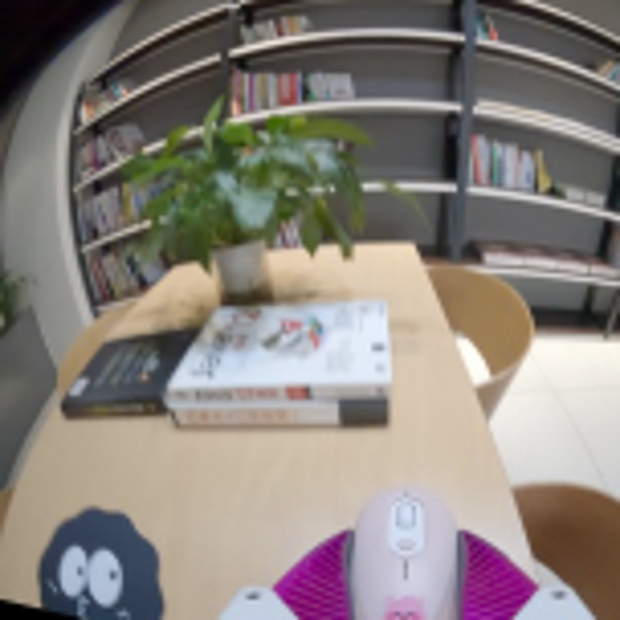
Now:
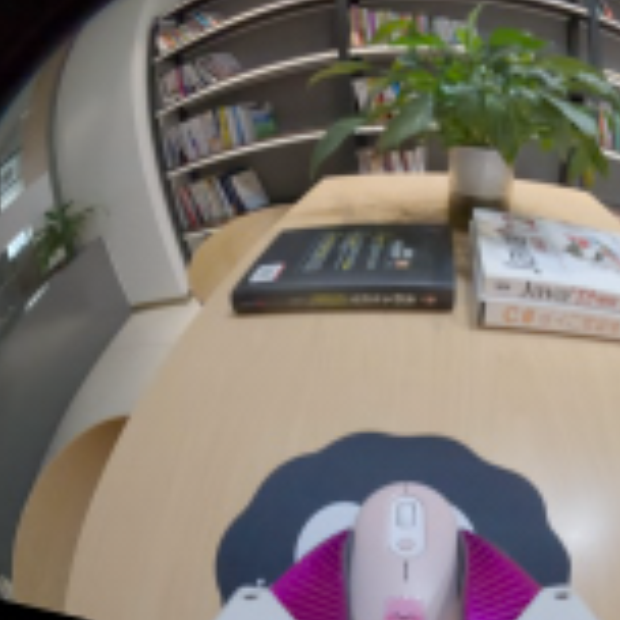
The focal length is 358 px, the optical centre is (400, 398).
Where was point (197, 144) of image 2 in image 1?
[106, 219]
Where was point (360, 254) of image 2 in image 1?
[127, 369]
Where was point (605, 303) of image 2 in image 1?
[266, 395]
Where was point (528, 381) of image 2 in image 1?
[187, 472]
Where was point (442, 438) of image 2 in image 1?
[121, 515]
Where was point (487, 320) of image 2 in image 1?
[179, 421]
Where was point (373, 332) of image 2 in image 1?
[119, 434]
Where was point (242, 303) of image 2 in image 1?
[67, 410]
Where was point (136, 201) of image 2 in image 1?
[57, 274]
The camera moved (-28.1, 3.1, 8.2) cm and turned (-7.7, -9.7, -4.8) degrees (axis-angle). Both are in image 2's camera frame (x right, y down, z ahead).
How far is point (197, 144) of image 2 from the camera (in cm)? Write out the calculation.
In image 1: (106, 219)
Lens distortion: too large to triangulate
Depth by eye ~ 130.3 cm
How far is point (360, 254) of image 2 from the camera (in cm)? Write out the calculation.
In image 1: (127, 369)
Lens distortion: too large to triangulate
Depth by eye ~ 38.7 cm
